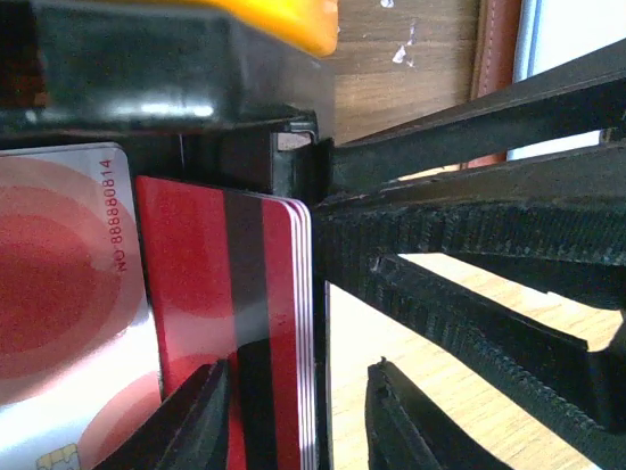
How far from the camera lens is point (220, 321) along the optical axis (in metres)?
0.096

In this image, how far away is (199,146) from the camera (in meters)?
0.100

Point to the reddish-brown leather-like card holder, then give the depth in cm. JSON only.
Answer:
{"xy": [501, 55], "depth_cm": 15.0}

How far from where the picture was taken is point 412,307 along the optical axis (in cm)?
8.8

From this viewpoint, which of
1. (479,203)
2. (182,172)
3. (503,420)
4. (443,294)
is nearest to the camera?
(479,203)

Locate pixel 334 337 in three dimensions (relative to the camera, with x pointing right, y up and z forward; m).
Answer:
(0.007, -0.034, 0.151)

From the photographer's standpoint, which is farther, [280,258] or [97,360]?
[97,360]

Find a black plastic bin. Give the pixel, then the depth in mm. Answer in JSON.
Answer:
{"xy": [137, 67], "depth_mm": 33}

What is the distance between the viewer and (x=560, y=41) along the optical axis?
15.6 centimetres

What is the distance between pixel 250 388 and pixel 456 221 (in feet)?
0.182

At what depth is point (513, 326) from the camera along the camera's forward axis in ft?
0.292

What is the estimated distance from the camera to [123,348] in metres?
0.109

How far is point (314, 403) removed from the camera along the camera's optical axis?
0.090m

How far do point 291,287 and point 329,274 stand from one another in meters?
0.013

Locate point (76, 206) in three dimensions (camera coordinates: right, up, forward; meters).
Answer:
(-0.052, 0.006, 0.096)

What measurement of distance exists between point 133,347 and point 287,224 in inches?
2.41

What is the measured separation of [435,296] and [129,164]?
0.243 feet

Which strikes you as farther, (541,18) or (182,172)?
(541,18)

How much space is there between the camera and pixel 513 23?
0.486 feet
